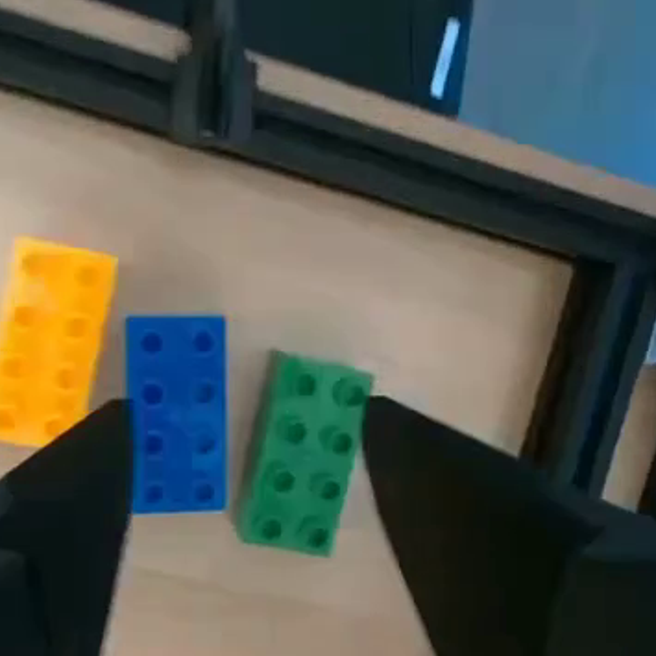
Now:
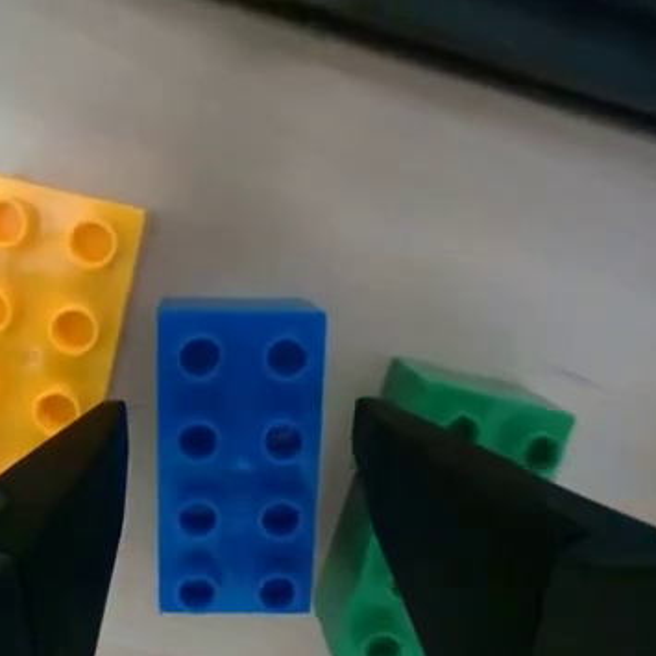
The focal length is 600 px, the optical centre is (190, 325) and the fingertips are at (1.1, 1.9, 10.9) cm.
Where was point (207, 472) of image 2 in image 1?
[158, 413]
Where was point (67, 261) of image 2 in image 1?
[73, 287]
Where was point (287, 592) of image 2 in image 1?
[209, 492]
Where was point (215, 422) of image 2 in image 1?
[161, 382]
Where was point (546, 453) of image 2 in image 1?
[361, 397]
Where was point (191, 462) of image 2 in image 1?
[148, 407]
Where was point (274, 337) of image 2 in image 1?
[196, 329]
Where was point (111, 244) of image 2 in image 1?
[99, 277]
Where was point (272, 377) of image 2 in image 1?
[196, 354]
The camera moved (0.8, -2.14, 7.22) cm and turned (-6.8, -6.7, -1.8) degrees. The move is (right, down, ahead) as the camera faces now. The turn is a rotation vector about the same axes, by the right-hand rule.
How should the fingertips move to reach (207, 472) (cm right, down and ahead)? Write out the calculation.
Same point in image 1: (158, 413)
Lens distortion: small
Corrected for the turn = (158, 413) rotated by (6.8, 6.7, 1.8) degrees = (227, 341)
Disparity in y = 341 - 472 = -131 px
Pixels from centre = 341 - 325 = 16 px
Depth = (focal length * move down - pixels from centre * move ahead) / disparity = (600 * (-2.14) - 16 * 7.22) / (-131) = (-1284 - 115.52) / (-131) = -1399.52 / (-131) = 10.7 cm
Right of the camera = (x - centre x) * depth / focal length = (207 - 190) * 10.7 / 600 = 0.3 cm
Down from the camera = (y - centre y) * depth / focal length = (472 - 325) * 10.7 / 600 = 2.6 cm
From the fingertips = (right, down, depth) - fingertips = (0.3, 2.6, 10.7) - (1.1, 1.9, 10.9) = (-0.8, 0.7, -0.2) cm
Between the fingers? yes
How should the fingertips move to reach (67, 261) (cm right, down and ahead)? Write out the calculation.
Same point in image 1: (73, 287)
Lens distortion: small
Corrected for the turn = (73, 287) rotated by (6.8, 6.7, 1.8) degrees = (146, 213)
Disparity in x = 146 - 67 = 79 px
Pixels from centre = 146 - 190 = -44 px
Depth = (focal length * move right - pixels from centre * move ahead) / disparity = (600 * 0.8 - (-44) * 7.22) / 79 = (480 - (-317.68)) / 79 = 797.68 / 79 = 10.1 cm
Right of the camera = (x - centre x) * depth / focal length = (67 - 190) * 10.1 / 600 = -2.1 cm
Down from the camera = (y - centre y) * depth / focal length = (261 - 325) * 10.1 / 600 = -1.1 cm
From the fingertips = (right, down, depth) - fingertips = (-2.1, -1.1, 10.1) - (1.1, 1.9, 10.9) = (-3.2, -3.0, -0.8) cm
Between the fingers? no
